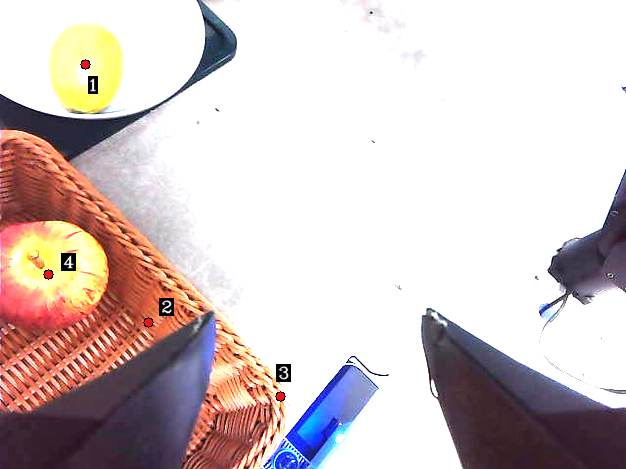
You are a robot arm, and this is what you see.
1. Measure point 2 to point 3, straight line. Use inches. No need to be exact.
5 in
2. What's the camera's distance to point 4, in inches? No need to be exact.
11 in
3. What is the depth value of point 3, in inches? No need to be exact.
12 in
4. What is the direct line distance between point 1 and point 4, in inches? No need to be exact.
7 in
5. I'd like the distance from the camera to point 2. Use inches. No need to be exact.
13 in
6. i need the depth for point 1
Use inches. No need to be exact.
14 in
